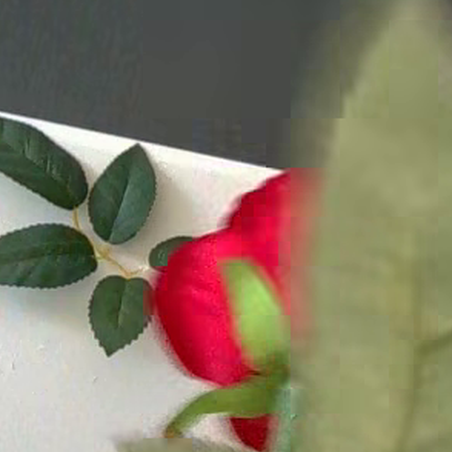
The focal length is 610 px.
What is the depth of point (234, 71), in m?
1.284
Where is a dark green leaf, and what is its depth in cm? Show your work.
Pixel: (126, 194)
Endpoints: (97, 232), (150, 162)
Apparent size = sqrt((150 - 97)^2 + (232 - 162)^2) = 88 px
Actual size: about 4.7 cm
Distance = focal length * actual size / apparent size = 610 * 4.7 / 88 = 32.6 cm
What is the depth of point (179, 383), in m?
0.298
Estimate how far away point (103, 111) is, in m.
1.137
